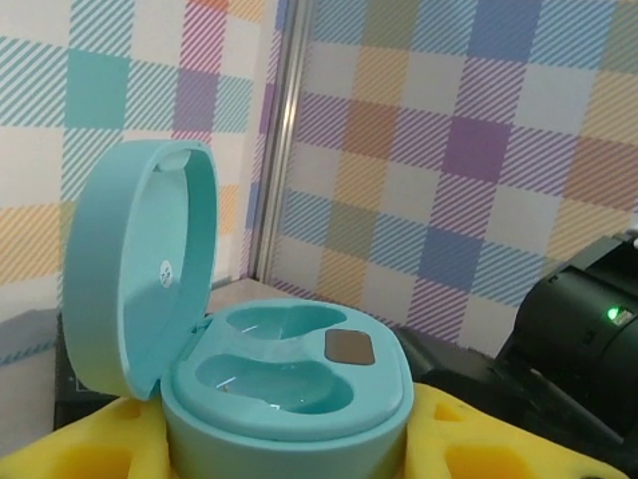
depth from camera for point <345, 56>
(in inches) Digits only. 34.8
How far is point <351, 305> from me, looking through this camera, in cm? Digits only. 95.1
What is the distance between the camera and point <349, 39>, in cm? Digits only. 87.6
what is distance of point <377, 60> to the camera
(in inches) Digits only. 33.9
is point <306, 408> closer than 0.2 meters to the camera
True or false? true
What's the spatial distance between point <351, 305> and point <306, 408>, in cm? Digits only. 87.9
